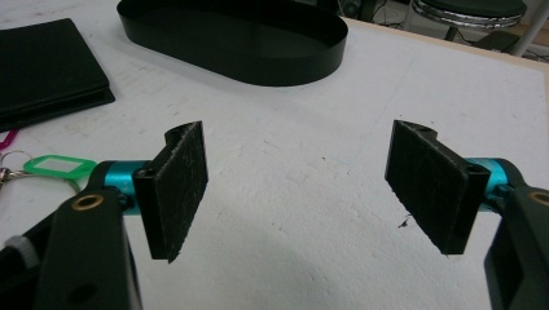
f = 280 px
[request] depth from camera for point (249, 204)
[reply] About 17.5 centimetres.
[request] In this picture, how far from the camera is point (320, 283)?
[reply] About 14.2 centimetres.
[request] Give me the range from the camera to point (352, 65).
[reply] About 30.6 centimetres.
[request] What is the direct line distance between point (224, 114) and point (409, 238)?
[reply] About 16.5 centimetres.
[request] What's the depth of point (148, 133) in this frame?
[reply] About 22.1 centimetres.
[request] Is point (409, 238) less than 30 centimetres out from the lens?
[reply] Yes.
